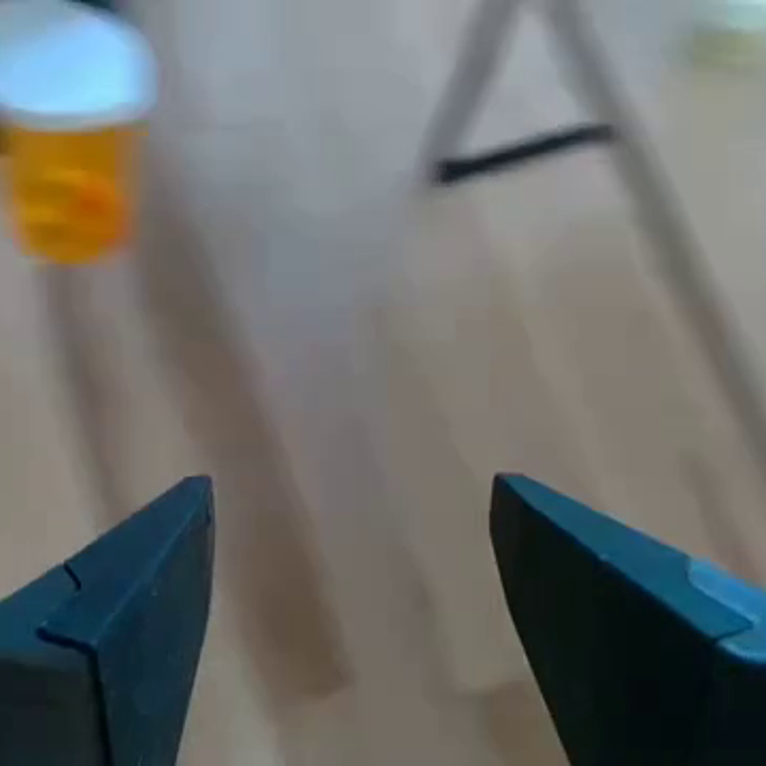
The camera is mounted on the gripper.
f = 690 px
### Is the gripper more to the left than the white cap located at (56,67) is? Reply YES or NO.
NO

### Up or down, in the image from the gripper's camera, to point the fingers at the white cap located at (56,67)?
Up

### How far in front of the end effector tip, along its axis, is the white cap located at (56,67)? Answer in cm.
9.6 cm

